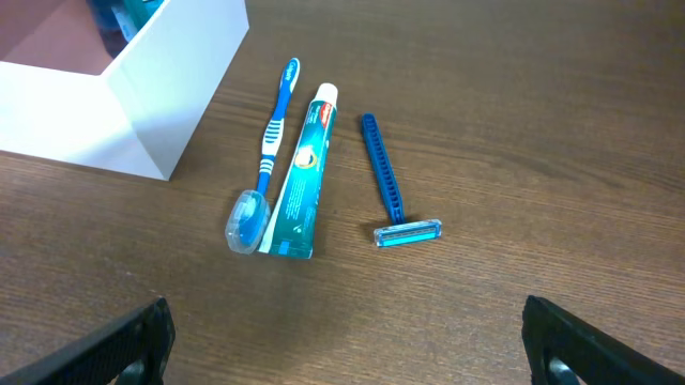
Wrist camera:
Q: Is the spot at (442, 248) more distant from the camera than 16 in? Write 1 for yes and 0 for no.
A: 0
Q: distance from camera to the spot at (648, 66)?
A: roughly 13.9 in
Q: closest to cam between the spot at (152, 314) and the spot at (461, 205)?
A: the spot at (152, 314)
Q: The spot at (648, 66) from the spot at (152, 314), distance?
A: roughly 18.9 in
